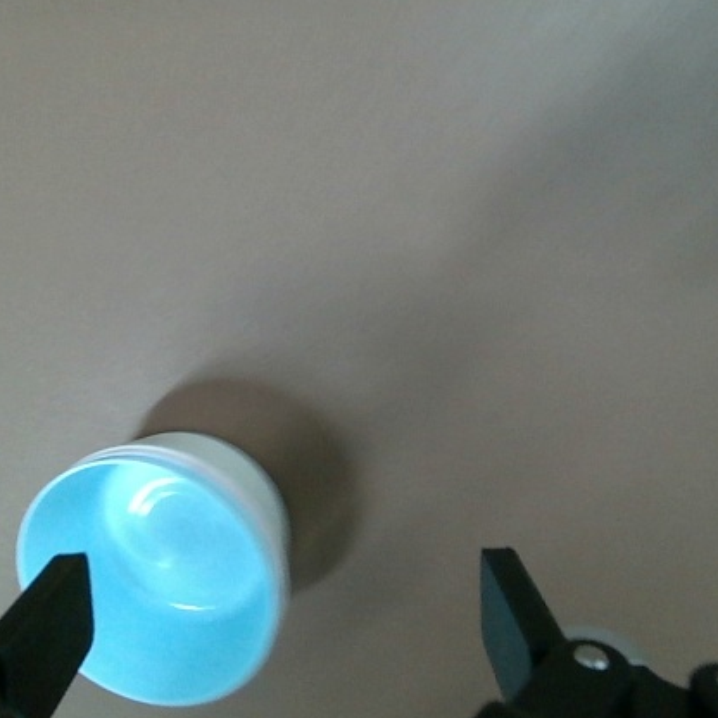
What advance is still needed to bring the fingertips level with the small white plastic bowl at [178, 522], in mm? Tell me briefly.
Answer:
It's 138 millimetres.
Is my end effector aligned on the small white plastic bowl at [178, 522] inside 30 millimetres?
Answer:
no
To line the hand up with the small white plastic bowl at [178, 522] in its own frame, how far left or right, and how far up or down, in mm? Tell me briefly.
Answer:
You'd move 58 millimetres to the left and 50 millimetres down.
